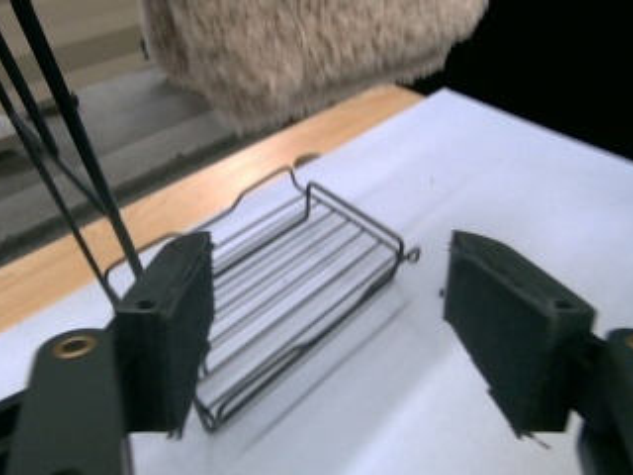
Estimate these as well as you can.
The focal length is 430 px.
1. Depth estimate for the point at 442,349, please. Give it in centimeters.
33.0 centimeters.
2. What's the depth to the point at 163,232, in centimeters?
42.4 centimeters.
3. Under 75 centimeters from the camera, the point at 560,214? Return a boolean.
True
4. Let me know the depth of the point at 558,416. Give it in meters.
0.076 meters.
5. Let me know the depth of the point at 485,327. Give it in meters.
0.087 meters.
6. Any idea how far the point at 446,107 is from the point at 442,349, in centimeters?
39.2 centimeters.
